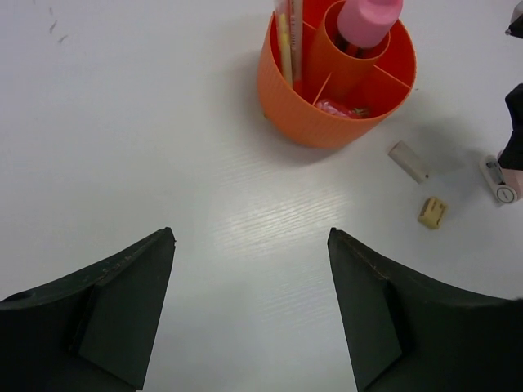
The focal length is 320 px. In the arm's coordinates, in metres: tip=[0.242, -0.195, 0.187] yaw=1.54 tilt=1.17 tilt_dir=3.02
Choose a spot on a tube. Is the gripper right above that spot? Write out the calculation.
Tube: pixel (368, 16)
Spot straight below the gripper: (218, 266)
Error right in the picture ≈ 0.095 m
Error up in the picture ≈ 0.174 m
Picture right, in the arm's axes = (cos(yaw), sin(yaw)) = (cos(1.54), sin(1.54)) = (0.031, 1.000)
Picture up, in the arm's axes = (-sin(yaw), cos(yaw)) = (-1.000, 0.031)
Move = error right × picture right + error up × picture up = 0.095 × (0.031, 1.000) + 0.174 × (-1.000, 0.031) = (-0.171, 0.100) m
Goal = tip + move = (0.242, -0.195) + (-0.171, 0.100) = (0.071, -0.095) m
Length of the move = √((-0.171)² + 0.100²) = 0.198 m
Lined up (within 0.02 m)? 0.198 ≥ 0.02, so no
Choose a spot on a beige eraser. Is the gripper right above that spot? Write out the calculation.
Beige eraser: pixel (408, 161)
Spot straight below the gripper: (218, 266)
Error right in the picture ≈ 0.220 m
Error up in the picture ≈ 0.123 m
Picture right, in the arm's axes = (cos(yaw), sin(yaw)) = (cos(1.54), sin(1.54)) = (0.031, 1.000)
Picture up, in the arm's axes = (-sin(yaw), cos(yaw)) = (-1.000, 0.031)
Move = error right × picture right + error up × picture up = 0.220 × (0.031, 1.000) + 0.123 × (-1.000, 0.031) = (-0.116, 0.224) m
Goal = tip + move = (0.242, -0.195) + (-0.116, 0.224) = (0.126, 0.029) m
Length of the move = √((-0.116)² + 0.224²) = 0.252 m
Lined up (within 0.02 m)? 0.252 ≥ 0.02, so no
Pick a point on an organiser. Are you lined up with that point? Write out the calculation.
Organiser: pixel (302, 114)
Spot straight below the gripper: (218, 266)
Error right in the picture ≈ 0.066 m
Error up in the picture ≈ 0.130 m
Picture right, in the arm's axes = (cos(yaw), sin(yaw)) = (cos(1.54), sin(1.54)) = (0.031, 1.000)
Picture up, in the arm's axes = (-sin(yaw), cos(yaw)) = (-1.000, 0.031)
Move = error right × picture right + error up × picture up = 0.066 × (0.031, 1.000) + 0.130 × (-1.000, 0.031) = (-0.128, 0.070) m
Goal = tip + move = (0.242, -0.195) + (-0.128, 0.070) = (0.114, -0.125) m
Length of the move = √((-0.128)² + 0.070²) = 0.146 m
Lined up (within 0.02 m)? 0.146 ≥ 0.02, so no
